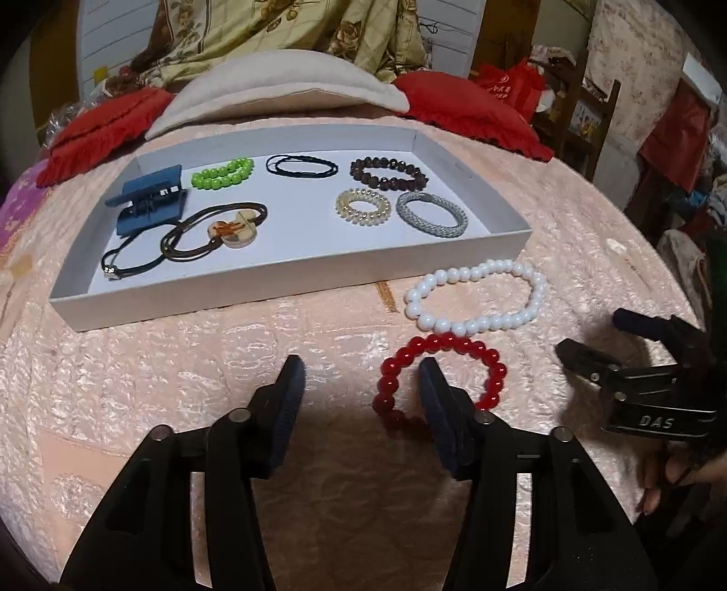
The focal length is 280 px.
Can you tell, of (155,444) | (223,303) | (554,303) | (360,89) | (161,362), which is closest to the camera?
(155,444)

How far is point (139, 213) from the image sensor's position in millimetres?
166

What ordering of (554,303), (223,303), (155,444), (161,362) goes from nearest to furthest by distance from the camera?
1. (155,444)
2. (161,362)
3. (223,303)
4. (554,303)

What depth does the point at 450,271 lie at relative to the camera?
172 mm

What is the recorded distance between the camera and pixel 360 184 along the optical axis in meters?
0.237

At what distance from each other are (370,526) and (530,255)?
230mm

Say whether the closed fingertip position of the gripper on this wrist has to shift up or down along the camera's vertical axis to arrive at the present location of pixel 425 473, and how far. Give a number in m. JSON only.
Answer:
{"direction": "down", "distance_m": 0.040}

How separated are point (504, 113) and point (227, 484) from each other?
638 mm

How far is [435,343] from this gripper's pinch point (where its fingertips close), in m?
0.042

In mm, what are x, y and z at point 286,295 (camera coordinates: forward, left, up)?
(151, 40, 2)

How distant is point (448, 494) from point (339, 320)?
10.2 cm

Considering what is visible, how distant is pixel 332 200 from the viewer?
0.216 meters

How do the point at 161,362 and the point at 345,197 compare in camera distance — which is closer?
the point at 161,362

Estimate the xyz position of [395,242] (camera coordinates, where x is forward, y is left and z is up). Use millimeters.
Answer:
(191, -25, 39)

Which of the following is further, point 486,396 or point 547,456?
point 486,396

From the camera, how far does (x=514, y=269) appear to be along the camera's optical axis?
0.621ft

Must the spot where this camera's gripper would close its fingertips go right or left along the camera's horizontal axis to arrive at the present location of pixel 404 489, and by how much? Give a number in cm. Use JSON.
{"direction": "right", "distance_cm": 1.9}

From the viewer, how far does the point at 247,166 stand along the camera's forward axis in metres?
0.230

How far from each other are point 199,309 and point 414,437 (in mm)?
128

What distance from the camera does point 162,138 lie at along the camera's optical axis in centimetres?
28.4

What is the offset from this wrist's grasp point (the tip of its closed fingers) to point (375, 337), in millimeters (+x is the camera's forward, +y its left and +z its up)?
(12, -9, 15)

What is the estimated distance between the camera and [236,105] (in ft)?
1.048

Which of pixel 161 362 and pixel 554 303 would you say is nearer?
pixel 161 362

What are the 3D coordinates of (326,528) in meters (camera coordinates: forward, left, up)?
(0.082, 0.013, -0.090)

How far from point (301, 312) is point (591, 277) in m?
0.270

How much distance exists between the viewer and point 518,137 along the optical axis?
0.421m

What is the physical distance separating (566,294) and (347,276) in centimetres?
17.9
